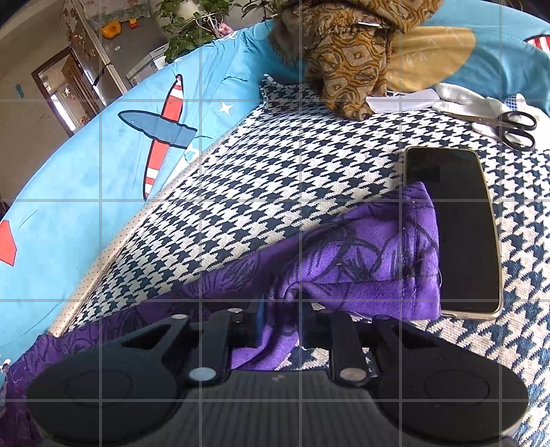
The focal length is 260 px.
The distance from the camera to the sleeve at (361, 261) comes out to 14.4 cm.
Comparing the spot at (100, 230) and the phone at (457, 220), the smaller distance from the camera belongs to the phone at (457, 220).
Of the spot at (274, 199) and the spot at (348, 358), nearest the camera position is the spot at (348, 358).
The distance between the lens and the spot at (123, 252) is 29.7 cm.
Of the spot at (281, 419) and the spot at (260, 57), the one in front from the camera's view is the spot at (281, 419).
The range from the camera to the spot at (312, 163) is 26.4 cm.
